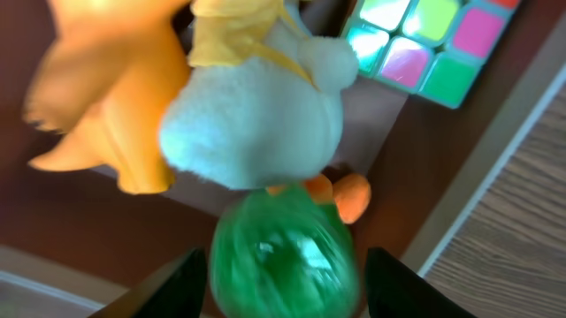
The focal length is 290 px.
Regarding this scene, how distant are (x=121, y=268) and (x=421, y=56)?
0.551 feet

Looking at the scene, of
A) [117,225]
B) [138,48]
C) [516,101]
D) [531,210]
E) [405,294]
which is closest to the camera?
[405,294]

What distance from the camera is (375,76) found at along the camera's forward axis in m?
0.115

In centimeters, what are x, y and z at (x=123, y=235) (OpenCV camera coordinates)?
(-8.9, 4.4, 16.1)

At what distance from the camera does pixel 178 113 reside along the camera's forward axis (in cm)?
11.0

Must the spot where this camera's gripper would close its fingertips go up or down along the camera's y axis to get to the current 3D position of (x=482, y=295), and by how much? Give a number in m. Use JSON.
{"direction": "down", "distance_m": 0.072}

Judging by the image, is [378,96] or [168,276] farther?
[378,96]

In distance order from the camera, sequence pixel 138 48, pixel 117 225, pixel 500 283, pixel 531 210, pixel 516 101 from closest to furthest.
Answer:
1. pixel 516 101
2. pixel 138 48
3. pixel 117 225
4. pixel 531 210
5. pixel 500 283

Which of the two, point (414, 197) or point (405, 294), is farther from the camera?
point (414, 197)

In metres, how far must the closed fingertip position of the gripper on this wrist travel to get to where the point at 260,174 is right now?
0.037

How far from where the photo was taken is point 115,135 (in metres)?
0.124

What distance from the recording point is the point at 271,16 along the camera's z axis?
0.113 m

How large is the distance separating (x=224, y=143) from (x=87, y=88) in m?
0.055

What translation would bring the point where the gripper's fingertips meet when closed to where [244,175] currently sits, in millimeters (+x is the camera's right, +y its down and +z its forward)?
(-14, -28, 22)

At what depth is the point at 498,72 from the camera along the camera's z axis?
10.5 cm

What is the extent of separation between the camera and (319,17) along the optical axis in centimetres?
16.0

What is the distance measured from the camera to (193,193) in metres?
0.204

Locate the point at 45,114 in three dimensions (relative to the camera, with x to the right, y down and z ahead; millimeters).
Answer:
(-81, -15, 97)

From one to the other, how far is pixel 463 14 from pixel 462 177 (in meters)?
0.061

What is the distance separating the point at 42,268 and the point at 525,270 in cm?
30.2

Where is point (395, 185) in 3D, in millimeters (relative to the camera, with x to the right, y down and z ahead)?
(59, 15, 148)

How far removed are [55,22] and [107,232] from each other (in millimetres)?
110

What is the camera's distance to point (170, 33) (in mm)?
122

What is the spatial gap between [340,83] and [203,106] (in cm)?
5.4

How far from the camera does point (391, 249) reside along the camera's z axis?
0.130 metres

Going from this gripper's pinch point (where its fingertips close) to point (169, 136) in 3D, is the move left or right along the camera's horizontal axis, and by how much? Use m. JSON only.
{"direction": "left", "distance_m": 0.042}

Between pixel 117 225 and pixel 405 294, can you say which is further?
pixel 117 225
